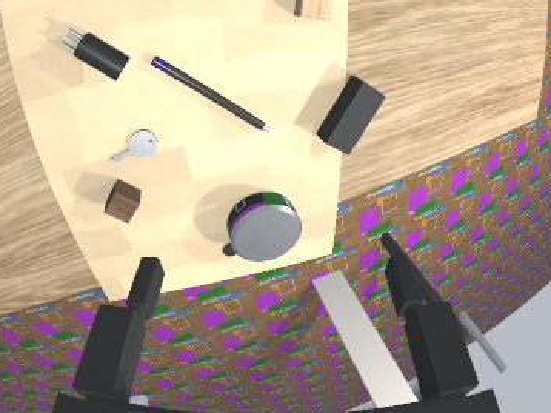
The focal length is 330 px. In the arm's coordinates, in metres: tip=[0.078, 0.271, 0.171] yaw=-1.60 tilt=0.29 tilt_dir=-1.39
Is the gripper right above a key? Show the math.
Key: at (139, 145)
Going straight down, the gripper lands at: (214, 114)
Gap right in the picture ~ -0.078 m
Gap up in the picture ~ -0.019 m
Picture right, in the arm's axes = (cos(yaw), sin(yaw)) = (cos(-1.60), sin(-1.60)) = (-0.029, -1.000)
Picture up, in the arm's axes = (-sin(yaw), cos(yaw)) = (1.000, -0.029)
Move = gap right * picture right + gap up * picture up = -0.078 * (-0.029, -1.000) + (-0.019) * (1.000, -0.029) = (-0.017, 0.079) m
New position = tip + move = (0.078, 0.271) + (-0.017, 0.079) = (0.061, 0.350) m
Distance to move = sqrt((-0.017)**2 + 0.079**2) = 0.081 m
Lined up (within 0.02 m)? 0.081 >= 0.02, so no
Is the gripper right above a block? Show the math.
Block: at (350, 114)
Going straight down, the gripper lands at: (214, 114)
Gap right in the picture ~ 0.134 m
Gap up in the picture ~ -0.005 m
Picture right, in the arm's axes = (cos(yaw), sin(yaw)) = (cos(-1.60), sin(-1.60)) = (-0.029, -1.000)
Picture up, in the arm's axes = (-sin(yaw), cos(yaw)) = (1.000, -0.029)
Move = gap right * picture right + gap up * picture up = 0.134 * (-0.029, -1.000) + (-0.005) * (1.000, -0.029) = (-0.009, -0.134) m
New position = tip + move = (0.078, 0.271) + (-0.009, -0.134) = (0.069, 0.137) m
Distance to move = sqrt((-0.009)**2 + (-0.134)**2) = 0.134 m
Lined up (within 0.02 m)? 0.134 >= 0.02, so no
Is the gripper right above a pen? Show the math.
Pen: at (210, 93)
Going straight down, the gripper lands at: (214, 114)
Gap right in the picture ~ -0.004 m
Gap up in the picture ~ 0.025 m
Picture right, in the arm's axes = (cos(yaw), sin(yaw)) = (cos(-1.60), sin(-1.60)) = (-0.029, -1.000)
Picture up, in the arm's axes = (-sin(yaw), cos(yaw)) = (1.000, -0.029)
Move = gap right * picture right + gap up * picture up = -0.004 * (-0.029, -1.000) + 0.025 * (1.000, -0.029) = (0.025, 0.003) m
New position = tip + move = (0.078, 0.271) + (0.025, 0.003) = (0.103, 0.274) m
Distance to move = sqrt(0.025**2 + 0.003**2) = 0.025 m
Lined up (within 0.02 m)? 0.025 >= 0.02, so no
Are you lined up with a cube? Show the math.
Cube: at (122, 201)
Going straight down, the gripper lands at: (214, 114)
Gap right in the picture ~ -0.104 m
Gap up in the picture ~ -0.064 m
Picture right, in the arm's axes = (cos(yaw), sin(yaw)) = (cos(-1.60), sin(-1.60)) = (-0.029, -1.000)
Picture up, in the arm's axes = (-sin(yaw), cos(yaw)) = (1.000, -0.029)
Move = gap right * picture right + gap up * picture up = -0.104 * (-0.029, -1.000) + (-0.064) * (1.000, -0.029) = (-0.061, 0.106) m
New position = tip + move = (0.078, 0.271) + (-0.061, 0.106) = (0.017, 0.377) m
Distance to move = sqrt((-0.061)**2 + 0.106**2) = 0.122 m
Lined up (within 0.02 m)? 0.122 >= 0.02, so no
